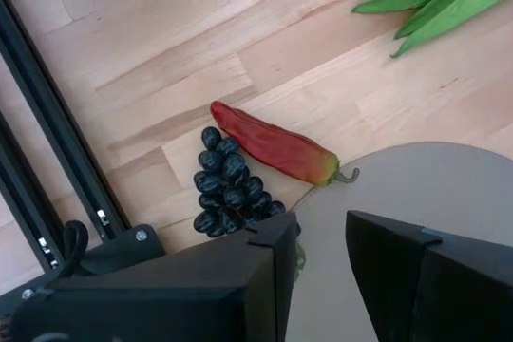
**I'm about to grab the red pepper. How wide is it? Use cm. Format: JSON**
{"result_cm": 3}

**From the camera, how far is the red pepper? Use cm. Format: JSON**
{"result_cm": 27}

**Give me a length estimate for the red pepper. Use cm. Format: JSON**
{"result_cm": 14}

